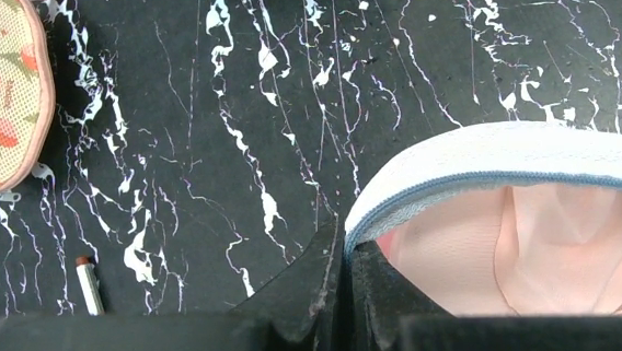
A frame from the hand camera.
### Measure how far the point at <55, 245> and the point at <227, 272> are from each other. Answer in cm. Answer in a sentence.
Measured point to point, the point at <55, 245> and the point at <227, 272> are 18.0 centimetres apart.

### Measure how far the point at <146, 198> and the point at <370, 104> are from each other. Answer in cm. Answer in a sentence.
Measured point to point, the point at <146, 198> and the point at <370, 104> are 19.7 centimetres apart.

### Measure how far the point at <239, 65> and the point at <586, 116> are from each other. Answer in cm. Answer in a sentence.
Measured point to point, the point at <239, 65> and the point at <586, 116> are 23.7 centimetres apart.

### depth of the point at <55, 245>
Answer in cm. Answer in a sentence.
The camera is separated from the point at <55, 245> by 42.9 centimetres.

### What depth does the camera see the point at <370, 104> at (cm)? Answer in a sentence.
Measured from the camera, the point at <370, 104> is 30.8 centimetres away.

